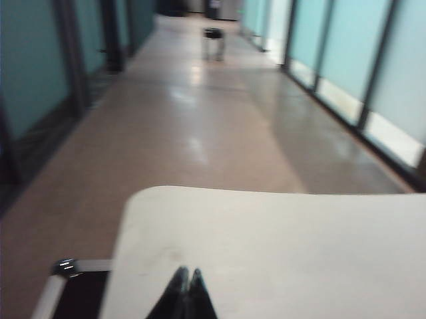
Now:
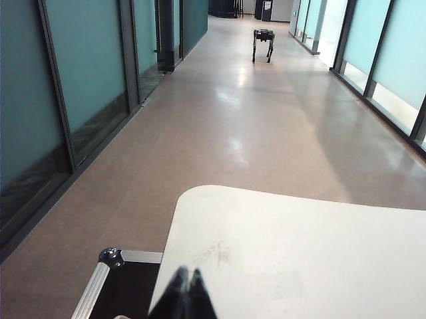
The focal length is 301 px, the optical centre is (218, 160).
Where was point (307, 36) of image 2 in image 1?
[255, 35]
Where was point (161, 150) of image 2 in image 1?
[115, 154]
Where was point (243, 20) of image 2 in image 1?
[191, 18]
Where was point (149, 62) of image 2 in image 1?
[95, 63]
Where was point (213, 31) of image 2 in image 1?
[162, 30]
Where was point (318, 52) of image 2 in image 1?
[267, 50]
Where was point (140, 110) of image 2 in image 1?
[90, 113]
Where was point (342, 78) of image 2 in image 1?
[291, 75]
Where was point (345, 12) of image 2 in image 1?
[290, 11]
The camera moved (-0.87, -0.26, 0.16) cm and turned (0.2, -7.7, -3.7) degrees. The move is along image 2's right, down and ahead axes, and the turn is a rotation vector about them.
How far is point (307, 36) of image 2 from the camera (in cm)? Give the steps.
Match in image 1: (255, 35)
Lens distortion: small
Without the rotation = (255, 35) rotated by (-0.2, 7.7, 3.7) degrees = (305, 37)
Shift in x = 305 - 307 = -2 px, too small to triangulate
Depth by eye ~ 597.0 cm
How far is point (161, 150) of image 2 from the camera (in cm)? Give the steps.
Match in image 1: (115, 154)
Lens distortion: small
Without the rotation = (115, 154) rotated by (-0.2, 7.7, 3.7) degrees = (159, 150)
Shift in x = 159 - 161 = -2 px, too small to triangulate
Depth by eye ~ 213.0 cm
